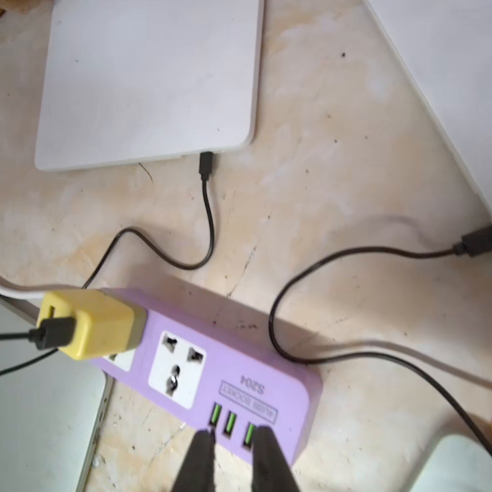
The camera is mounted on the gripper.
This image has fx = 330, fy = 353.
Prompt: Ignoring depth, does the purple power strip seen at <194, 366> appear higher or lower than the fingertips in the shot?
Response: higher

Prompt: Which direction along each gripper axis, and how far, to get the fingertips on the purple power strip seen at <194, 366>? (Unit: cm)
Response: left by 2.1 cm, down by 4.6 cm, forward by 8.7 cm

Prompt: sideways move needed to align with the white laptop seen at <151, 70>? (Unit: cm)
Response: left by 6.0 cm

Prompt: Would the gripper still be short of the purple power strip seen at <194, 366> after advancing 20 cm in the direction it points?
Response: no

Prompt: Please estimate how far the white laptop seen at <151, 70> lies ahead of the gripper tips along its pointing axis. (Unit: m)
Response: 0.223 m

